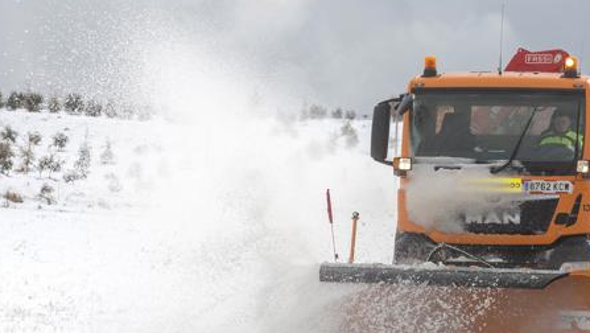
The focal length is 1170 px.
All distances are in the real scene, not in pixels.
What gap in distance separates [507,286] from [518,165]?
1.52 m

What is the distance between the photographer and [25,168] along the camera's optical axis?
141 feet

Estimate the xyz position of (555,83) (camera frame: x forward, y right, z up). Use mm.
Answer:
(11250, 2504, 794)

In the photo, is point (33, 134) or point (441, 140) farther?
point (33, 134)

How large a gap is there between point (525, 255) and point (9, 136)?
1685 inches

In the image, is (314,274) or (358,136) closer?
(314,274)

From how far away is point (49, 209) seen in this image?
108 feet

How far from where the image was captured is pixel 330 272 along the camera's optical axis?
415 inches

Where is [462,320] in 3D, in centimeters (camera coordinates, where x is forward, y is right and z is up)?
(1030, 147, -135)

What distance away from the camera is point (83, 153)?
48844 millimetres

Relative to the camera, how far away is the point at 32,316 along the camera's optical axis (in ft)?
48.7

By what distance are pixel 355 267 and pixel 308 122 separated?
61.8 meters

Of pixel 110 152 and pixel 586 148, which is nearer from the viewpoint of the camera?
pixel 586 148

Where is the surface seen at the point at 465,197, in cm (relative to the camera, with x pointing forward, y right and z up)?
(1099, 160, -29)

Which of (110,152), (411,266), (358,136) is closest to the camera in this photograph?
(411,266)

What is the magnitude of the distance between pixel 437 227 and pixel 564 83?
1863 mm

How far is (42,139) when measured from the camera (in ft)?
175

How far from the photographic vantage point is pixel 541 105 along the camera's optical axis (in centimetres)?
1119

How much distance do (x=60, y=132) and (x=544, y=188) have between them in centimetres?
4528

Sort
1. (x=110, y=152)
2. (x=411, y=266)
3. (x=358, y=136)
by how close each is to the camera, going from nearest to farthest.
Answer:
(x=411, y=266) < (x=110, y=152) < (x=358, y=136)

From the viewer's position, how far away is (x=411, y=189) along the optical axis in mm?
11258

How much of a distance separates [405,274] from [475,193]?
1241mm

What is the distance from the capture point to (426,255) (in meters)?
11.1
